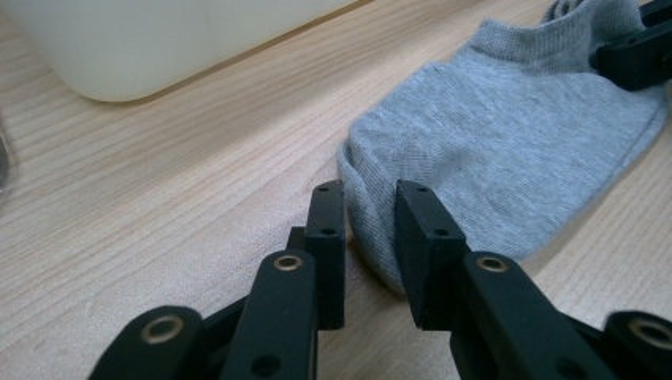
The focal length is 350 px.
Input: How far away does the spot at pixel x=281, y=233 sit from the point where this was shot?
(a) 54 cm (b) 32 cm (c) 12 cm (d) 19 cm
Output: (c)
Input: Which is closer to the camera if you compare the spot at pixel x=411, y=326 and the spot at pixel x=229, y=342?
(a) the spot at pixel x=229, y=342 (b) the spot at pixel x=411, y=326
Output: (a)
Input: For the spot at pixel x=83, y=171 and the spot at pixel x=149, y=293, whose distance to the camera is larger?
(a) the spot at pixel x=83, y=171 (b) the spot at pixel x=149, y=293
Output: (a)
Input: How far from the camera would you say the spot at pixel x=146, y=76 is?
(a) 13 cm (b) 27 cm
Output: (a)
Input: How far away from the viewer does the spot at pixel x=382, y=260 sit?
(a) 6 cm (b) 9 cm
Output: (b)
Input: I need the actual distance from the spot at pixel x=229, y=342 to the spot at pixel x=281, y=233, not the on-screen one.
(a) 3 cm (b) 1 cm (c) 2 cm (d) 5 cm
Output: (d)
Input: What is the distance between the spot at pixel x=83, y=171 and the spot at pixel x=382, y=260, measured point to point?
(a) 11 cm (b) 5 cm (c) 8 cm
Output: (a)
